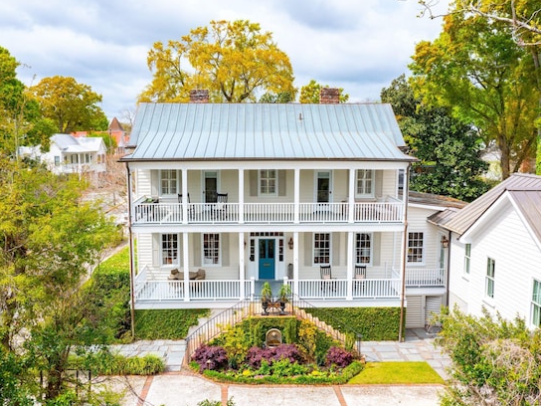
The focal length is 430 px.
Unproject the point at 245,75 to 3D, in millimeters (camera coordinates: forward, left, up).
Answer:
(34251, 2035, 10225)

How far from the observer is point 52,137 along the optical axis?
4680cm

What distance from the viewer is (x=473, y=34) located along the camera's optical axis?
77.2ft

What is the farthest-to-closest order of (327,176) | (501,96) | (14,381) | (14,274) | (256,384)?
(501,96), (327,176), (256,384), (14,274), (14,381)

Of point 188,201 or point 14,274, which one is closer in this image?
point 14,274

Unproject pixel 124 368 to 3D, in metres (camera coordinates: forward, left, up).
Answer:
(14.05, 4.78, -5.42)

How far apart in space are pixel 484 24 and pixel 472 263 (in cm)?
1409

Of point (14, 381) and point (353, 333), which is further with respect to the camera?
point (353, 333)

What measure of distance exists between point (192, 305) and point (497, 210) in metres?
11.6

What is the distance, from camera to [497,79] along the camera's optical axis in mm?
25782

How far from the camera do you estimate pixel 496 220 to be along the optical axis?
14.6m

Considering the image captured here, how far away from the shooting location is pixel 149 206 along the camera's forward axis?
57.2 ft

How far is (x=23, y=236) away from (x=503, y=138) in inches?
1081

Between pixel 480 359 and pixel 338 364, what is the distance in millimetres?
7219

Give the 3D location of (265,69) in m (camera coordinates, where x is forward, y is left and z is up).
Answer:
(33.77, 0.44, 10.55)

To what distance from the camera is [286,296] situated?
1693cm

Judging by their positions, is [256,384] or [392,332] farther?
[392,332]

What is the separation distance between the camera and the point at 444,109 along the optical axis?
27058 mm

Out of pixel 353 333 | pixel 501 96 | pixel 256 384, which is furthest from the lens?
pixel 501 96

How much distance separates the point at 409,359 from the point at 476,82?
59.5 feet

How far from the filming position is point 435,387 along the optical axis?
1388 centimetres

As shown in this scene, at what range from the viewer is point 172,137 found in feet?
61.9

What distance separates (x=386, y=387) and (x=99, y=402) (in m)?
9.15
